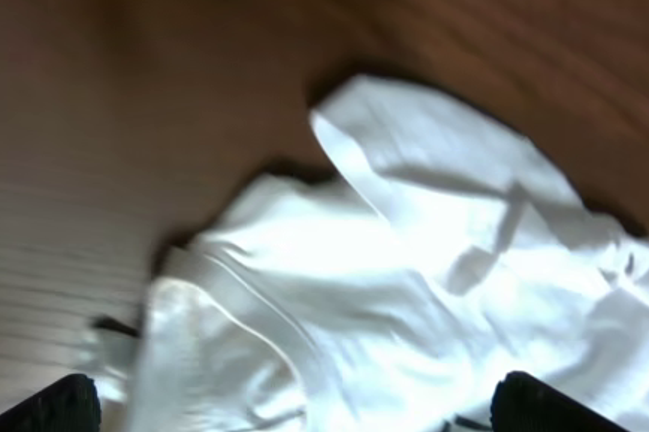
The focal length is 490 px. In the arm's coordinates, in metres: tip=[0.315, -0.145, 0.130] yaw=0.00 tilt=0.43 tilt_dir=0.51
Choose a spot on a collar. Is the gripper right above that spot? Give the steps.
Collar: at (243, 299)
Where the gripper would land: (180, 228)
Error right in the picture ≈ 0.025 m
Error up in the picture ≈ -0.034 m
Picture right, in the arm's axes = (cos(yaw), sin(yaw)) = (cos(0.00), sin(0.00)) = (1.000, 0.000)
Picture up, in the arm's axes = (-sin(yaw), cos(yaw)) = (0.000, 1.000)
Move = error right × picture right + error up × picture up = 0.025 × (1.000, 0.000) + (-0.034) × (0.000, 1.000) = (0.025, -0.034) m
Target = tip + move = (0.315, -0.145) + (0.025, -0.034) = (0.340, -0.179) m
Length of the move = √(0.025² + (-0.034)²) = 0.042 m
Lined up (within 0.02 m)? 0.042 ≥ 0.02, so no
